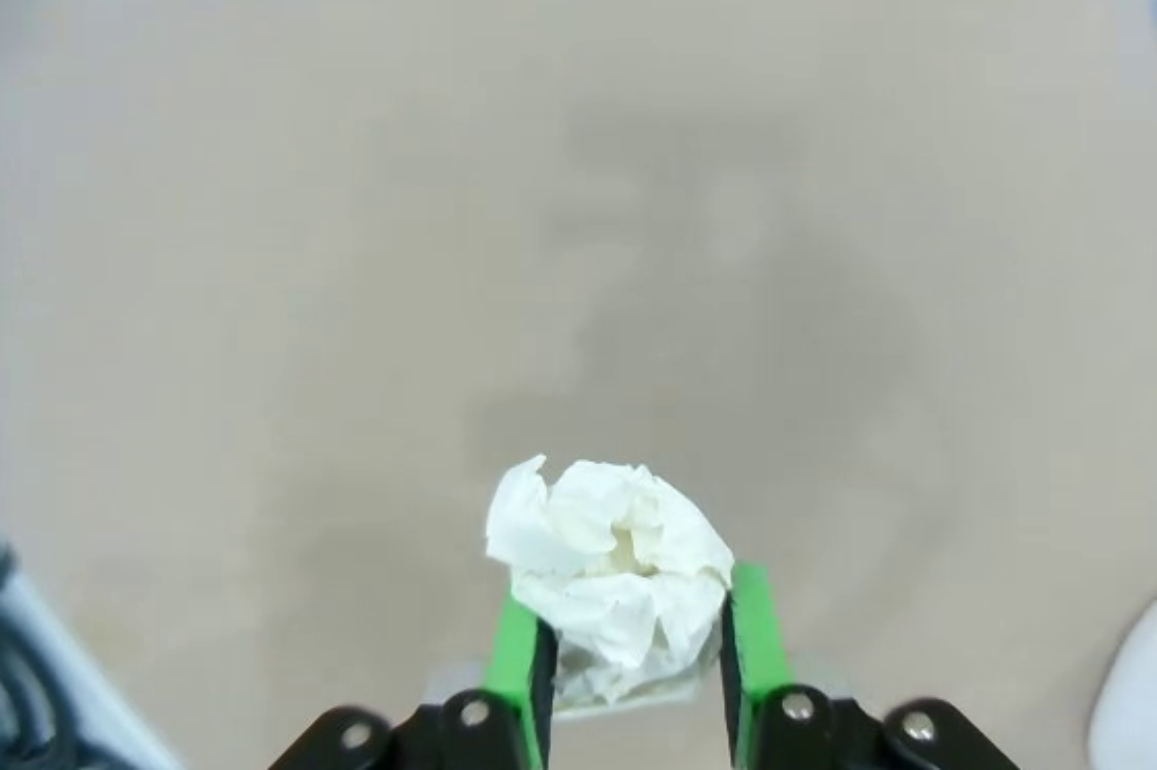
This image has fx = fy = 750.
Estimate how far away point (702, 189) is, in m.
0.26
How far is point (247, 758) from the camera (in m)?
0.32
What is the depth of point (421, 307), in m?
0.27
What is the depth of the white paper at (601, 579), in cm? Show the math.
True size ≈ 3.4 cm
Endpoints: (532, 610), (714, 530)
Apparent size = √((714 - 532)² + (610 - 530)²) = 199 px
Depth = focal length · true size / apparent size = 750 · 3.4 / 199 = 12.8 cm
